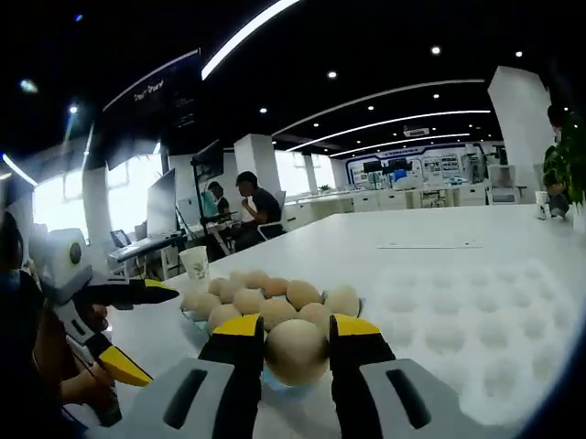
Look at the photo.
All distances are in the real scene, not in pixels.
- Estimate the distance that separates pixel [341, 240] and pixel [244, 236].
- ~161.9 centimeters
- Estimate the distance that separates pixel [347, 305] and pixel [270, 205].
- ~194.9 centimeters
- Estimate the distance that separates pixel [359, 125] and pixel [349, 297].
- ~558.9 centimeters
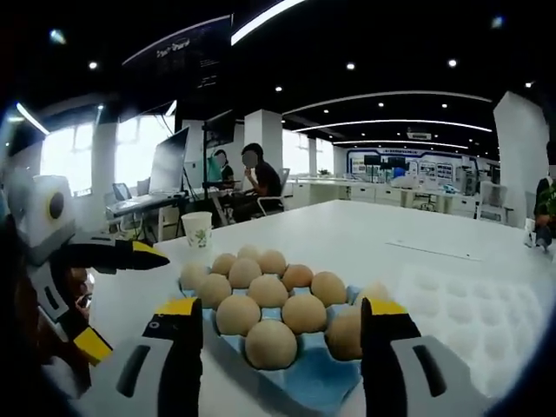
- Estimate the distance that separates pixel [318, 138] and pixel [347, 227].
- ~574.9 centimeters
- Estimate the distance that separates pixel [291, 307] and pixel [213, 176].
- ~166.3 centimeters
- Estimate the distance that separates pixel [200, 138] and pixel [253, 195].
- ~322.9 centimeters
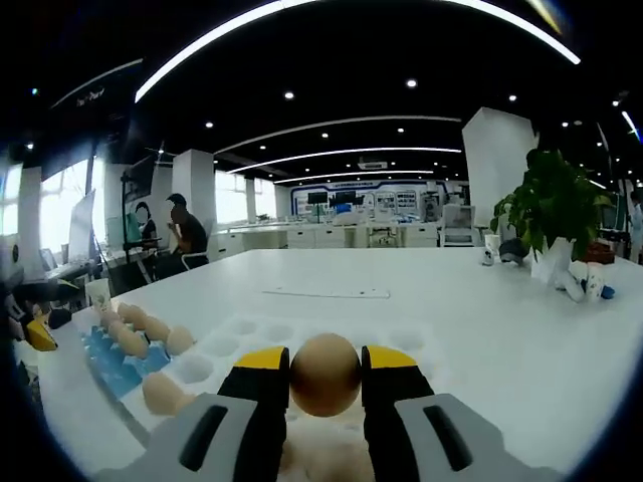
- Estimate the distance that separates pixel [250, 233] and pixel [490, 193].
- ~383.2 centimeters
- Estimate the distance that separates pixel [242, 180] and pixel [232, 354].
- ~672.8 centimeters
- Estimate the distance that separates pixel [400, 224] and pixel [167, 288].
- ~253.7 centimeters
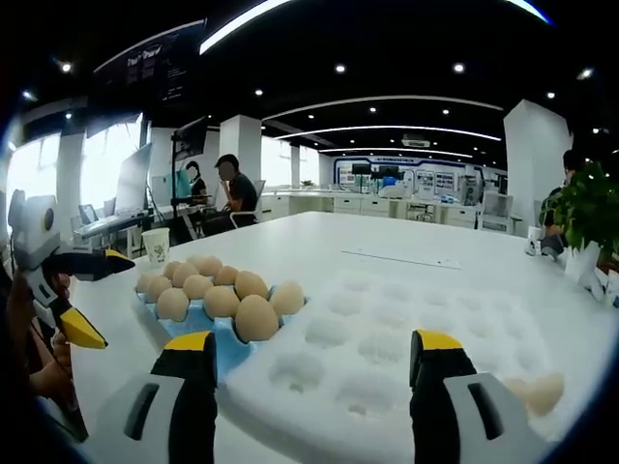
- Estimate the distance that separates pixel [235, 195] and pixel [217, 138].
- ~369.6 centimeters
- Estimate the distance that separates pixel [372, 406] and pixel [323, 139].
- ~638.9 centimeters
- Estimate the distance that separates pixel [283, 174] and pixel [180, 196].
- ~457.7 centimeters
